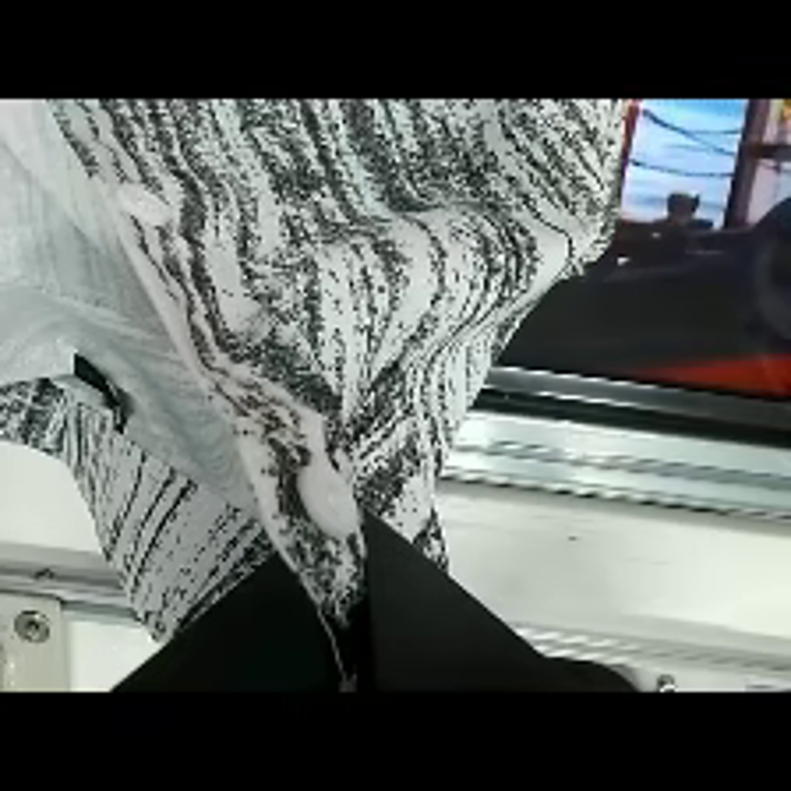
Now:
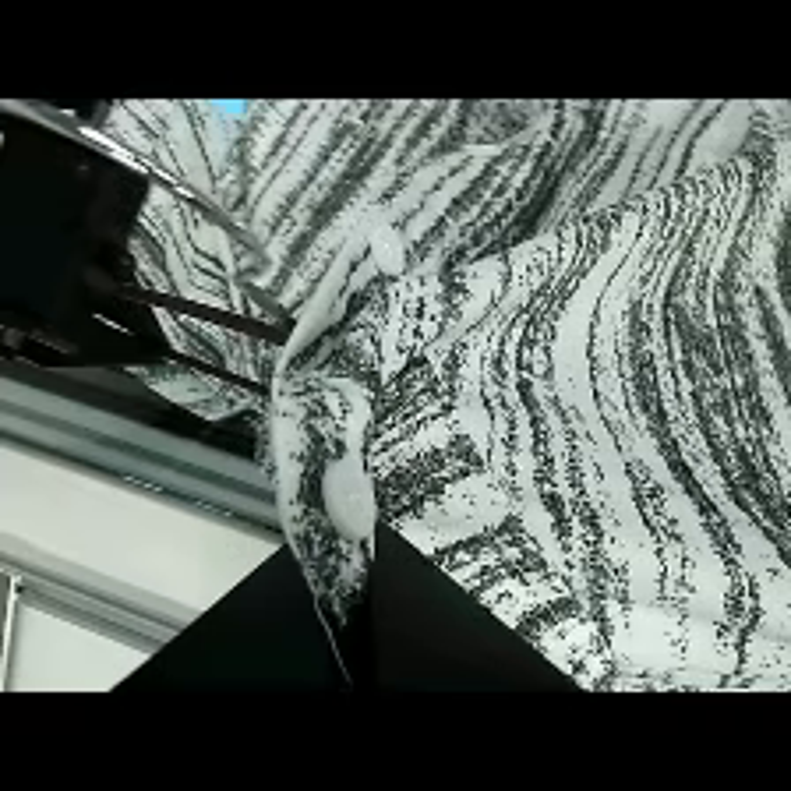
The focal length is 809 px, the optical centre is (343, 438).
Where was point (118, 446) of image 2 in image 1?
out of view
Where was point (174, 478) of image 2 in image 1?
out of view
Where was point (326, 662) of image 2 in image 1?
on the gripper
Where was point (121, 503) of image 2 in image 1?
out of view
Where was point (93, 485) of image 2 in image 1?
out of view
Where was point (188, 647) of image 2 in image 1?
on the gripper
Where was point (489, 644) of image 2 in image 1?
on the gripper
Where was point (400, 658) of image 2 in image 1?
on the gripper
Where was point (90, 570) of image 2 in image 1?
out of view
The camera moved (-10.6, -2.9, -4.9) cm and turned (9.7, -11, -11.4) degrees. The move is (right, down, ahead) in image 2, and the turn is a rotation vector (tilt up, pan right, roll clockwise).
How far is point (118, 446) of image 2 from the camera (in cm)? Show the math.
Match in image 1: out of view, so can't triangulate
Depth: about 53.3 cm
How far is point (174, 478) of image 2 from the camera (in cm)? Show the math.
Match in image 1: out of view, so can't triangulate
Depth: about 52.5 cm
